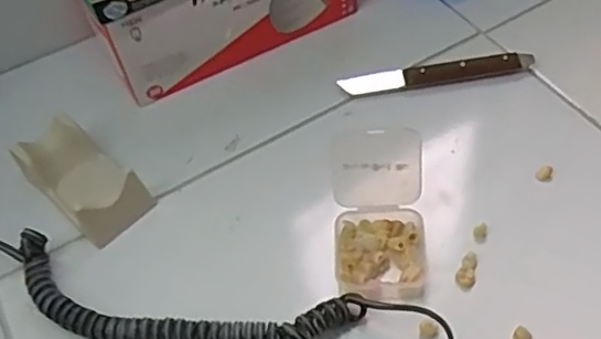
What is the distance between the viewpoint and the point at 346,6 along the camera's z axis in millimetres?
547

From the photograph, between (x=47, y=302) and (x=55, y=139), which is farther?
(x=55, y=139)

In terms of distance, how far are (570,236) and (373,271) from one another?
5.06 inches

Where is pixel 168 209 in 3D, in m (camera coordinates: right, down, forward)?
(-0.088, 0.027, 0.463)

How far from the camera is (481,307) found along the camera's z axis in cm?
38.9

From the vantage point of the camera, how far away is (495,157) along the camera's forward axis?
1.489 ft

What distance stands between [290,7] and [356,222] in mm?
191

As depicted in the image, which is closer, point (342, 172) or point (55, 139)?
point (342, 172)

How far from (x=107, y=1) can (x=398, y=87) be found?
0.21 metres

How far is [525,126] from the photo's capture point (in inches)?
18.42

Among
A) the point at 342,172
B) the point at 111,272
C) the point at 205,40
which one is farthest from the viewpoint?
the point at 205,40

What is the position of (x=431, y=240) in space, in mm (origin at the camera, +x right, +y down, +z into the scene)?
(84, 45, 418)

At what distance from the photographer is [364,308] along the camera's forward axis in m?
0.39

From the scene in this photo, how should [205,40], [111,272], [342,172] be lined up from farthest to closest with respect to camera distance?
1. [205,40]
2. [111,272]
3. [342,172]

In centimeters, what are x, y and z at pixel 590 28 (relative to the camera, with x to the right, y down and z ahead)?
(23.7, -11.5, 52.1)

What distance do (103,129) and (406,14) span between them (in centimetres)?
27.5

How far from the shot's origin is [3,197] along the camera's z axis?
0.47 m

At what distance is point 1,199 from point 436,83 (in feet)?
1.04

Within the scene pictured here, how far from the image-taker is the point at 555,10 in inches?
21.07

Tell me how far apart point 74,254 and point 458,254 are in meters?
0.24

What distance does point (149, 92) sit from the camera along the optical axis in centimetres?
50.5

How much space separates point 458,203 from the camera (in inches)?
17.12

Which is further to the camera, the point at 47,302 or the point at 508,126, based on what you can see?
the point at 508,126
